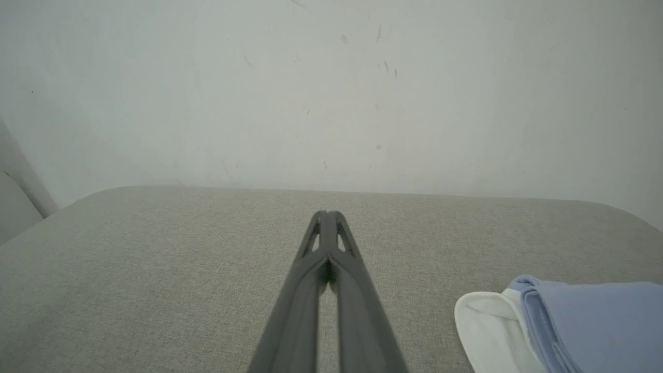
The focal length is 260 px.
1. Of pixel (452, 201) and pixel (599, 257), which lies nearer to the camera?
Pixel (599, 257)
2. Quick check: how far is pixel (239, 112) from pixel (452, 201)?
50 cm
3. I want to know how far pixel (239, 112) is from the camera.
60 cm
4. Is pixel (586, 245) more remote from the camera than pixel (553, 37)? True or false?
False
5. I want to know how far pixel (51, 45) is from the camera.
58 cm
6. What is the depth value of pixel (395, 211)?
39 cm
7. Judging from the image, how far is pixel (51, 45) from pixel (586, 245)?
113 cm
